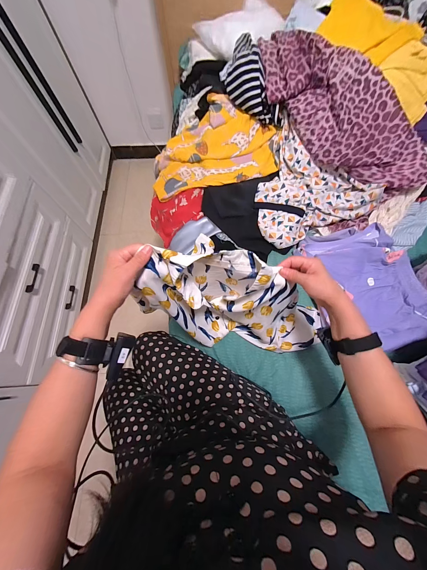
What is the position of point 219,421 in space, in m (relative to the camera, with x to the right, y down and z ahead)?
(0.012, 0.259, 0.409)

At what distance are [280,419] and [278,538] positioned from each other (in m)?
0.28

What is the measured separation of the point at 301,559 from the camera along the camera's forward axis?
0.511ft

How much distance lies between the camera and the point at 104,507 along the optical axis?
0.21 m

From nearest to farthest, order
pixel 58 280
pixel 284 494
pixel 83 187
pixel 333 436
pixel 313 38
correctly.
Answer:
pixel 284 494, pixel 333 436, pixel 313 38, pixel 58 280, pixel 83 187

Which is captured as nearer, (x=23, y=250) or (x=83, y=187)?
(x=23, y=250)

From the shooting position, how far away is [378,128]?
1.904 feet

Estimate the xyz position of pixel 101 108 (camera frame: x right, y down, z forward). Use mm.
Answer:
(-711, -1130, 1455)

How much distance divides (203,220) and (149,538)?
692 millimetres

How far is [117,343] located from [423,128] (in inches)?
37.56

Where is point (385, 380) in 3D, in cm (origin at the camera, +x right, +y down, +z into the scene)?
(25.8, 14.4, 31.7)

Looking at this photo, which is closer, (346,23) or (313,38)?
(313,38)

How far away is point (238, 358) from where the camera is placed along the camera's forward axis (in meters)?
0.57

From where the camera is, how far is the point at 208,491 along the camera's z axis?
0.22 metres

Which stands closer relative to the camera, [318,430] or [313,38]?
[318,430]

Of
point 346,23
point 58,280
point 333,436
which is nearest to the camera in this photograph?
point 333,436

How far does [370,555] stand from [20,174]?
1214 mm

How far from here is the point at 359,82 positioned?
1.868ft

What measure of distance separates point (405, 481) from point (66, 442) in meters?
0.39

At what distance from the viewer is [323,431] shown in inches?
19.58

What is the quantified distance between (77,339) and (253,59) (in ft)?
2.75

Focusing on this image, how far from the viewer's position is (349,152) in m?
0.60

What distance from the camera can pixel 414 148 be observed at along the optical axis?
0.59 m
